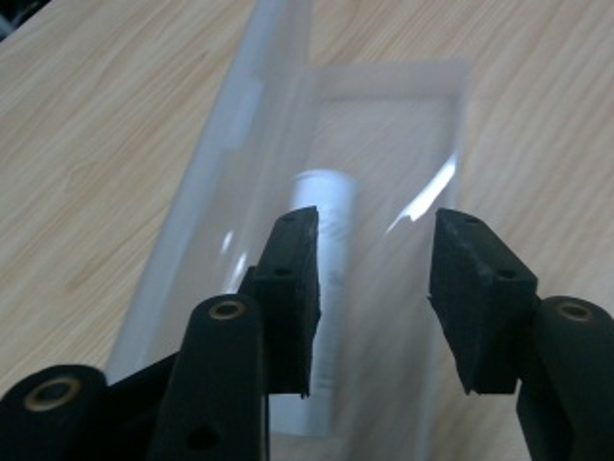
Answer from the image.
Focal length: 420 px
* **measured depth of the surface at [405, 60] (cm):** 20.1
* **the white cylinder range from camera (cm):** 15.2
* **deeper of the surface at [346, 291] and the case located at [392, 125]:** case located at [392, 125]
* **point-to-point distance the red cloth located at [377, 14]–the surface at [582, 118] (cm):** no red cloth in this image
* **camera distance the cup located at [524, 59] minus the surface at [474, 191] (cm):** not visible
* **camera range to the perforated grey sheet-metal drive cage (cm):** no perforated grey sheet-metal drive cage in view
